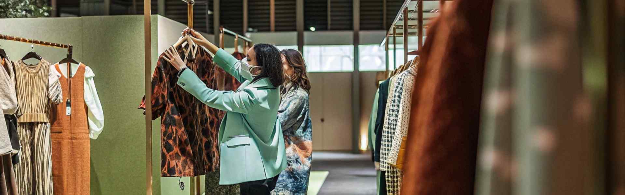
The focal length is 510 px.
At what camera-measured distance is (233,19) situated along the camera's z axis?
33.2 feet

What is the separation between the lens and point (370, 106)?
10.3 m

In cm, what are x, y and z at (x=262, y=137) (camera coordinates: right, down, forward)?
(-25, 20, 256)

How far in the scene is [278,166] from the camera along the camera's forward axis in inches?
104

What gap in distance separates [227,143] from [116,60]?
2.38 m

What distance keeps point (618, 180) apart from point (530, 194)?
62 millimetres

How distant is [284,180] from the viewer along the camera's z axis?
11.6 ft

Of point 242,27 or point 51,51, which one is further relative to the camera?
point 242,27

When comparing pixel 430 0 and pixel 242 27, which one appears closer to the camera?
pixel 430 0

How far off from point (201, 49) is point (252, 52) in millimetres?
342

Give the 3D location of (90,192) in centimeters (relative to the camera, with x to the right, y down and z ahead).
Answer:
(-188, 81, 429)

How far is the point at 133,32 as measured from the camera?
436cm

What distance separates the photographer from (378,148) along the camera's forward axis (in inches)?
126

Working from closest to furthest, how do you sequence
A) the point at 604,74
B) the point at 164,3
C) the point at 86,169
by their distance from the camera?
the point at 604,74
the point at 86,169
the point at 164,3

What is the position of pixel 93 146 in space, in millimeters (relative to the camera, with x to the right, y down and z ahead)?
(-1903, 425, 4422)

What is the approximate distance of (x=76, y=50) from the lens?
446cm

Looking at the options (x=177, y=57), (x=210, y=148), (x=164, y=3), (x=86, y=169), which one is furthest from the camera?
(x=164, y=3)

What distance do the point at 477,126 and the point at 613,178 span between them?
0.10 metres

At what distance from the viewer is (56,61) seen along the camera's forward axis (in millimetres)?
4477

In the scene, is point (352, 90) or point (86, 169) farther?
point (352, 90)

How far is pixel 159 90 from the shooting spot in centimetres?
246

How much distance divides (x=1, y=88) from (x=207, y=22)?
2.47 m

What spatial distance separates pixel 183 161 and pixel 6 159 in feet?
4.18
